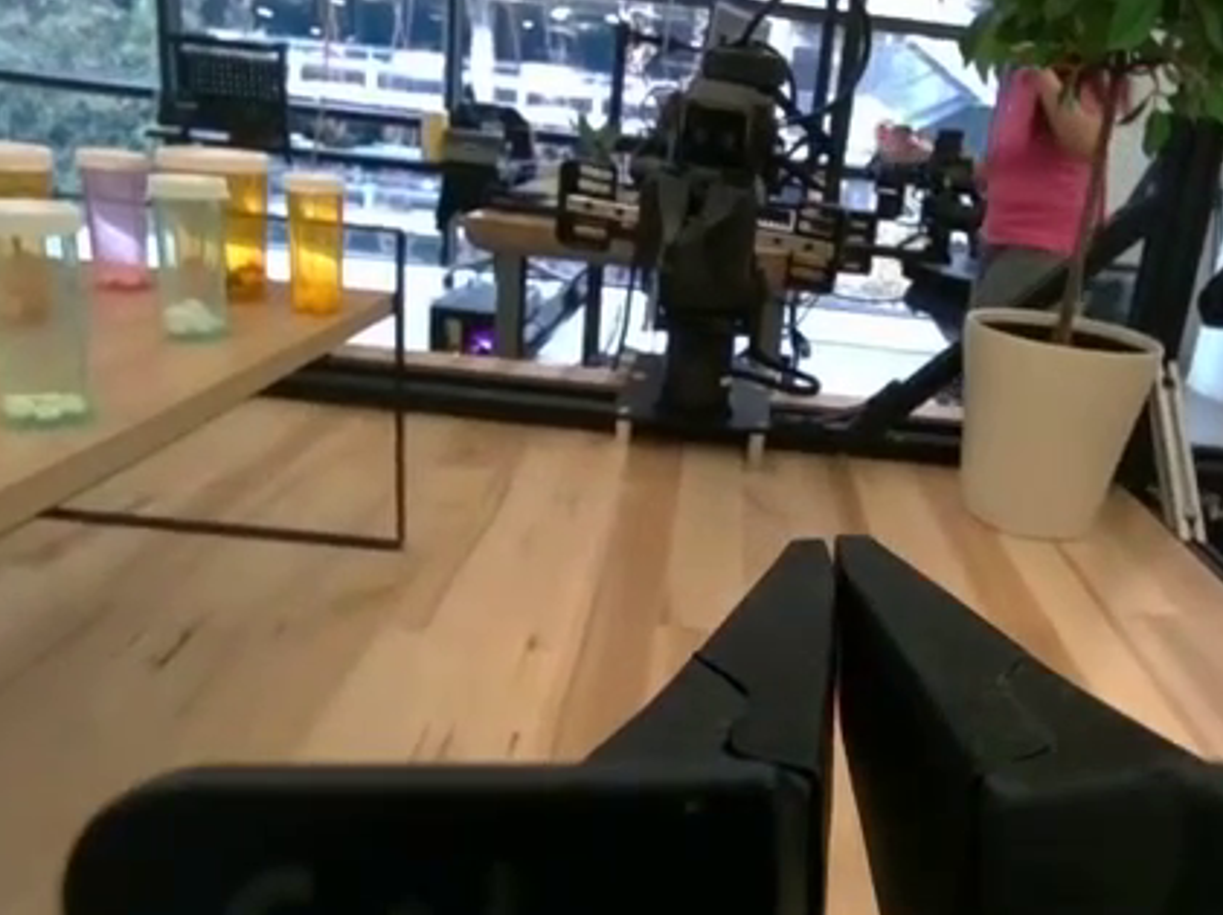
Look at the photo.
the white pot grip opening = 10.5 cm
